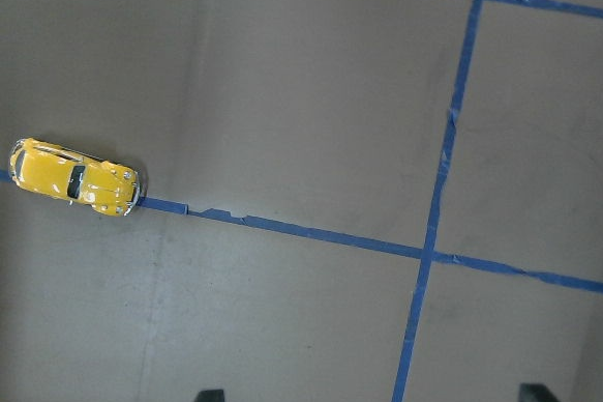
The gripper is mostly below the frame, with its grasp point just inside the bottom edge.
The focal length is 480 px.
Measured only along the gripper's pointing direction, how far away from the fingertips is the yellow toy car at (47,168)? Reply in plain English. 27 cm ahead.
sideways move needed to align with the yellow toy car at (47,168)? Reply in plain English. For the yellow toy car at (47,168): 26 cm left.
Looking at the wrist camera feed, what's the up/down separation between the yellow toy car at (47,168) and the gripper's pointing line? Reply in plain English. Should be 8 cm up.
